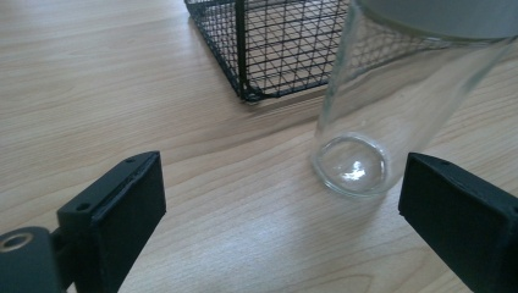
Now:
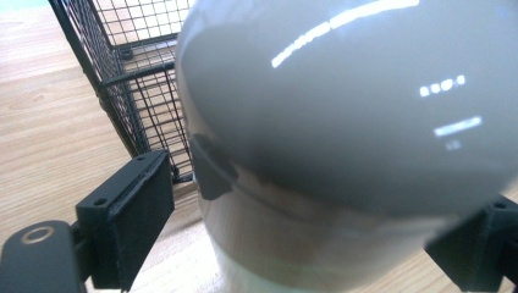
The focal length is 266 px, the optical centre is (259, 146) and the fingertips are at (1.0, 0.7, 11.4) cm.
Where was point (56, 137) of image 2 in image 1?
[150, 68]
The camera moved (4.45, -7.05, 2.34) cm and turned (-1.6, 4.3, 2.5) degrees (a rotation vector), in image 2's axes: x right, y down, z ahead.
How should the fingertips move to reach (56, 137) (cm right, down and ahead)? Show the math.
In image 1: (150, 68)
Lens distortion: small
With the camera's turn undone = (150, 68) rotated by (1.6, -4.3, -2.5) degrees = (121, 62)
Disparity in y = 62 - 137 = -75 px
Pixels from centre = 62 - 146 = -84 px
Depth = (focal length × move down - pixels from centre × move ahead) / disparity = (266 × (-7.05) - (-84) × 2.34) / (-75) = (-1875.3 - (-196.56)) / (-75) = -1678.74 / (-75) = 22.4 cm
Right of the camera = (x - centre x) × depth / focal length = (56 - 259) × 22.4 / 266 = -17.1 cm
Down from the camera = (y - centre y) × depth / focal length = (137 - 146) × 22.4 / 266 = -0.8 cm
From the fingertips = (right, down, depth) - fingertips = (-17.1, -0.8, 22.4) - (1.0, 0.7, 11.4) = (-18.1, -1.5, 11.0) cm
If I closed now, would that point be between the fingertips? no
